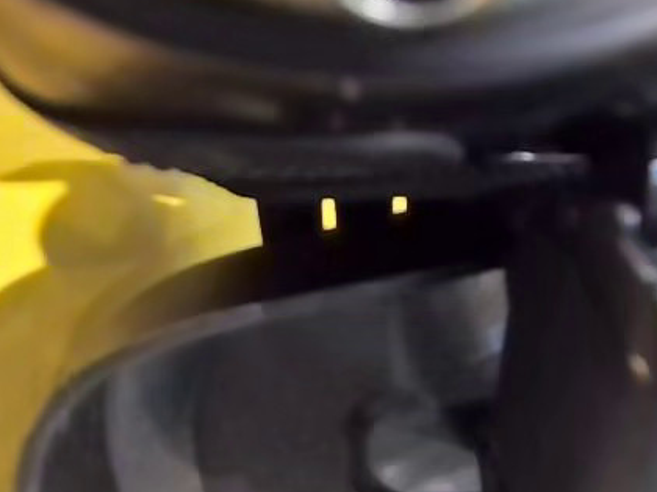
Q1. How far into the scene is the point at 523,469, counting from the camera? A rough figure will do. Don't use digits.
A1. Six centimetres

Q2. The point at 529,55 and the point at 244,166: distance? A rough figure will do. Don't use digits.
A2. Four centimetres

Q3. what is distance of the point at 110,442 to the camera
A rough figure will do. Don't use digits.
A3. Nine centimetres

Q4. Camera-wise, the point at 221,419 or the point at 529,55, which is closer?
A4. The point at 529,55

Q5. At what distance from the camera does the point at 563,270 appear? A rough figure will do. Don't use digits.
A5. Five centimetres

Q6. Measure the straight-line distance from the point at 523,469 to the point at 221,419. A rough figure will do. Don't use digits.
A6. Six centimetres

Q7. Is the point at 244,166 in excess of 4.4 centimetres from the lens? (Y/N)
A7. Y

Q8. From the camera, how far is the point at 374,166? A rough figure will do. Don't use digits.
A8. Six centimetres

